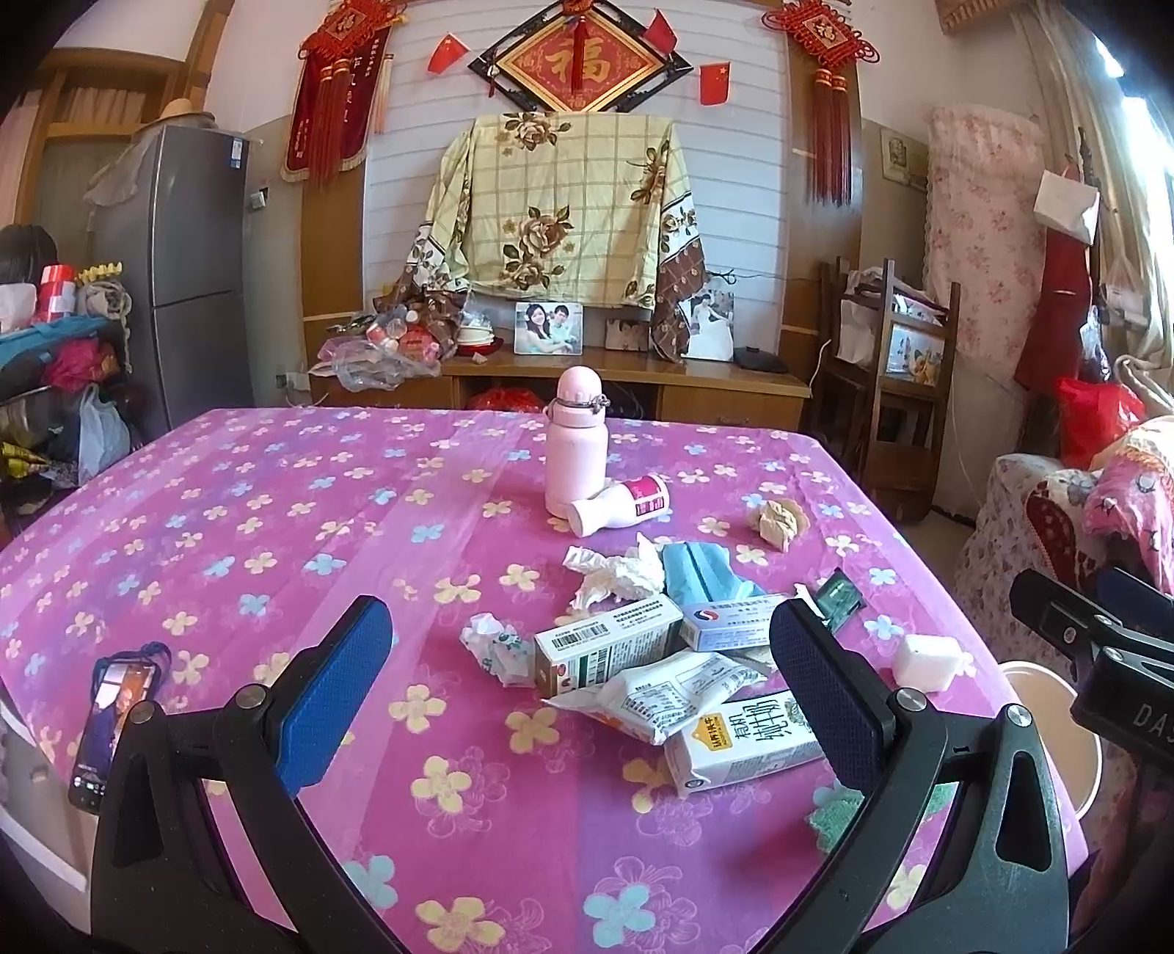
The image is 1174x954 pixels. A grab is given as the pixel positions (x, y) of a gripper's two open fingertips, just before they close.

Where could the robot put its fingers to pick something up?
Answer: [[748, 522], [813, 542]]

